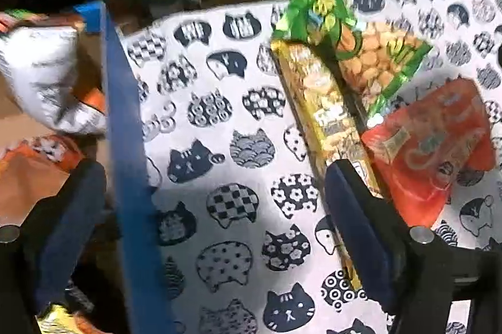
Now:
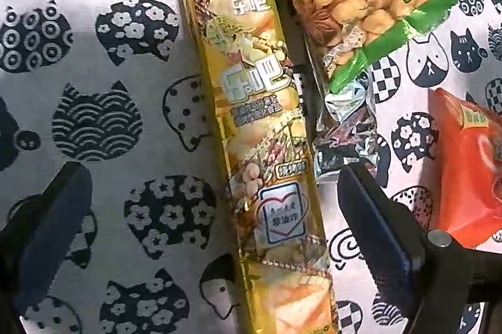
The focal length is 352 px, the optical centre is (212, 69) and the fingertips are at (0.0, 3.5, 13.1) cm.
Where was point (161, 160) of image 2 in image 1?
[287, 166]
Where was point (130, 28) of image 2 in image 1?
[260, 102]
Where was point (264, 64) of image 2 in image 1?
[333, 108]
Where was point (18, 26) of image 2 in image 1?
[201, 103]
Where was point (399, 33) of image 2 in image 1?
[398, 80]
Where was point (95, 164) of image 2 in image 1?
[253, 169]
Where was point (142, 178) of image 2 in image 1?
[278, 176]
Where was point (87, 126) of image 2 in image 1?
[247, 150]
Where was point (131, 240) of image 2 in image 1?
[276, 208]
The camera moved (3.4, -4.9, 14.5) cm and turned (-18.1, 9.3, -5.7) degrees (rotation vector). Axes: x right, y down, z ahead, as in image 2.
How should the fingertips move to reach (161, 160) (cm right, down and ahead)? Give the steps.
Match in image 1: (287, 166)
Lens distortion: small
Corrected for the turn = (287, 166) rotated by (18.1, -9.3, 5.7) degrees = (223, 55)
Parallax in y = 55 - 160 = -105 px
Pixels from centre = 55 - 69 = -14 px
Depth = (focal length * move down - pixels from centre * move ahead) / parallax = (352 * (-4.9) - (-14) * 14.5) / (-105) = (-1724.8 - (-203)) / (-105) = -1521.8 / (-105) = 14.5 cm
Right of the camera: about -2.2 cm
Down from the camera: about 3.9 cm
Offset = (right, down, depth) - fingertips = (-2.2, 3.9, 14.5) - (0.0, 3.5, 13.1) = (-2.2, 0.4, 1.4) cm
Is that point where the fingertips would close? maybe
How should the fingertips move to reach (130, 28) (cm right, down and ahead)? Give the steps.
Match in image 1: (260, 102)
Lens distortion: small
Corrected for the turn = (260, 102) rotated by (18.1, -9.3, 5.7) degrees = (205, -9)
Parallax in x = 205 - 130 = 75 px
Pixels from centre = 205 - 212 = -7 px
Depth = (focal length * move right - pixels from centre * move ahead) / parallax = (352 * 3.4 - (-7) * 14.5) / 75 = (1196.8 - (-101.5)) / 75 = 1298.3 / 75 = 17.3 cm
Right of the camera: about -4.2 cm
Down from the camera: about -2.1 cm
Offset = (right, down, depth) - fingertips = (-4.2, -2.1, 17.3) - (0.0, 3.5, 13.1) = (-4.2, -5.6, 4.2) cm
Is that point where the fingertips would close? no
